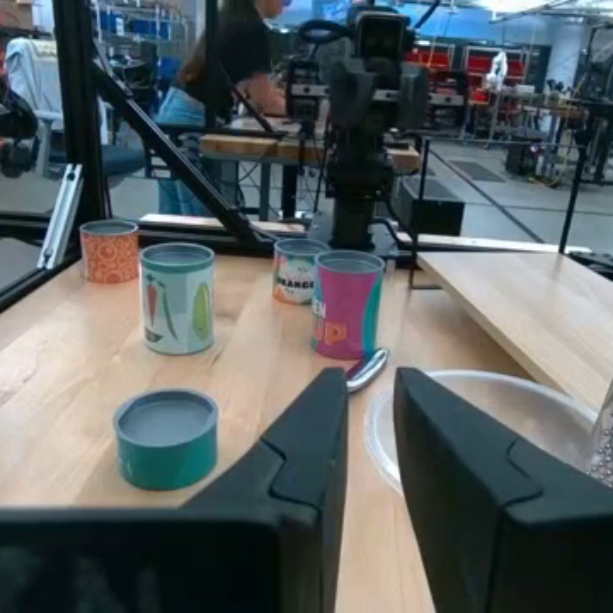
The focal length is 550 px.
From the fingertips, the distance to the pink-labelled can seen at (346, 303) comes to thirty-seven centimetres.
